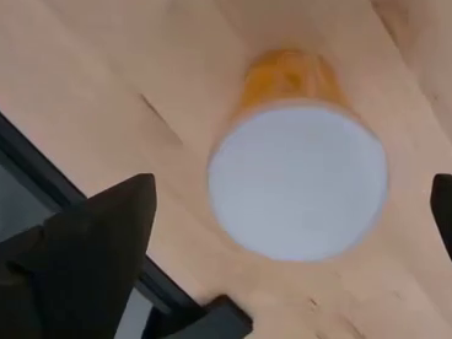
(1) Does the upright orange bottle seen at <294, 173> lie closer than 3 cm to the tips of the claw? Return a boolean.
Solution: True
